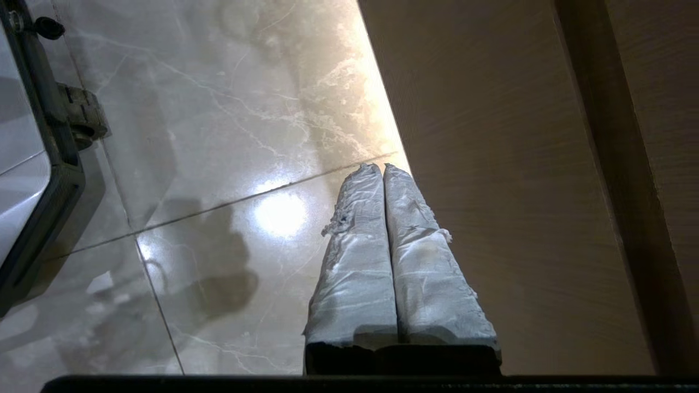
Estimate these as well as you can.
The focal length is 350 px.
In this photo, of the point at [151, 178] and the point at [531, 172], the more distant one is the point at [151, 178].
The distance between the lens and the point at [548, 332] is 14 inches.
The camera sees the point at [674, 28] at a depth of 7 inches.
